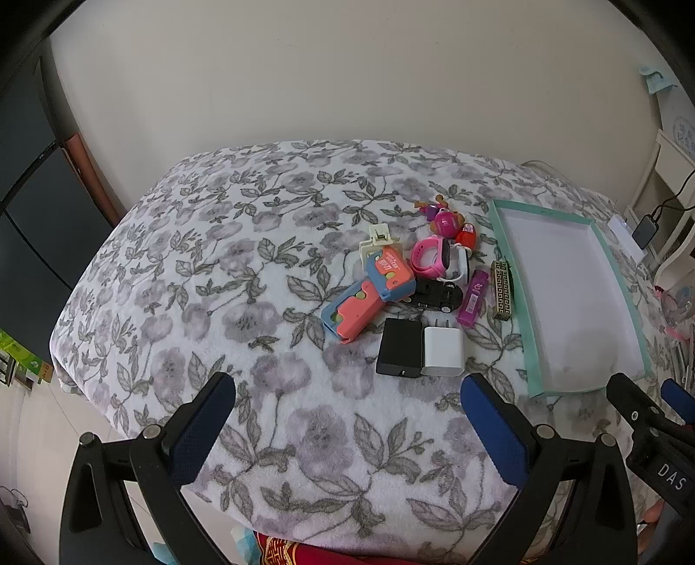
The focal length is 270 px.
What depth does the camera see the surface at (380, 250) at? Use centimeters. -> 30.6 cm
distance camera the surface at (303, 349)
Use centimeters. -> 27.8 cm
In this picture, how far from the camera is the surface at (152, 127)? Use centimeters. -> 60.2 cm
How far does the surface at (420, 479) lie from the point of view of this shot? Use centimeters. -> 19.4 cm
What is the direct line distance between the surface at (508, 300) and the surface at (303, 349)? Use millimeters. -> 239 mm
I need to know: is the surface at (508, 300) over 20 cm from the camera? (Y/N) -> Y
